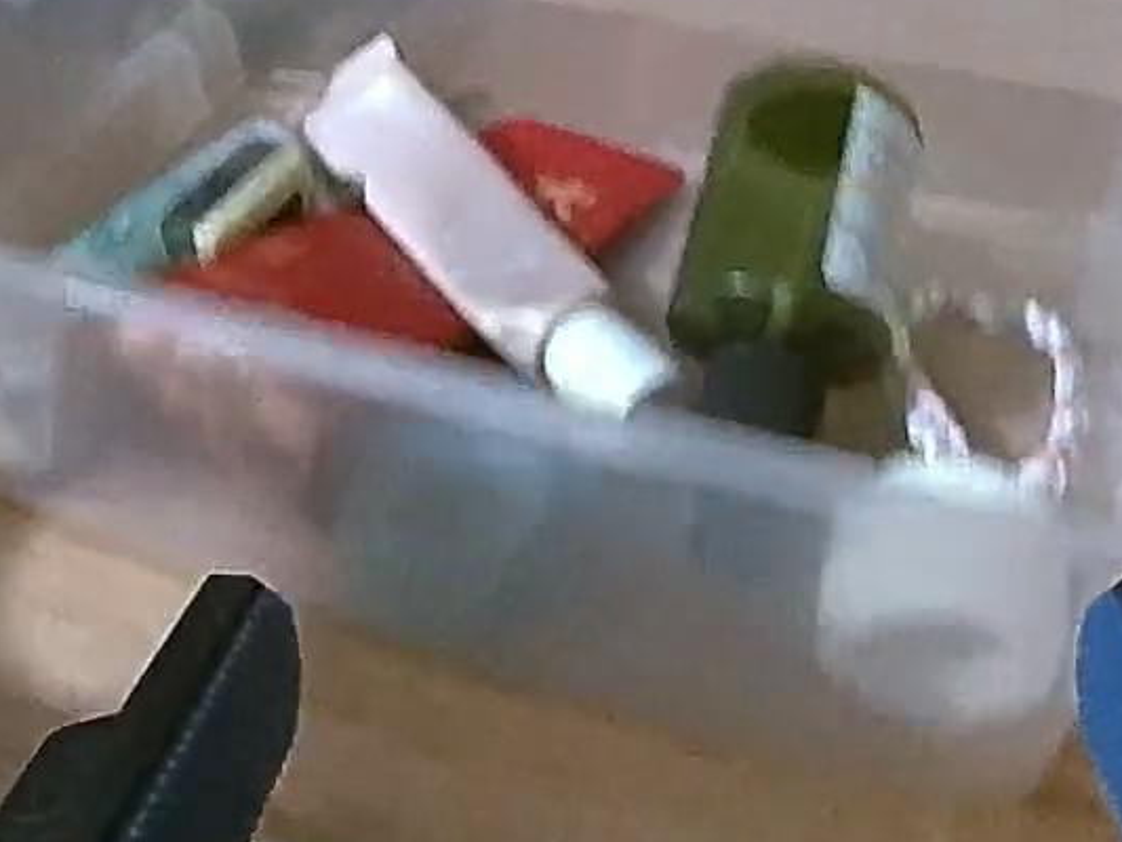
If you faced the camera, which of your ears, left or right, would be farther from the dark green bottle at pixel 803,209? Right.
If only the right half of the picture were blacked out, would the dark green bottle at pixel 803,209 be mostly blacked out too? Yes.
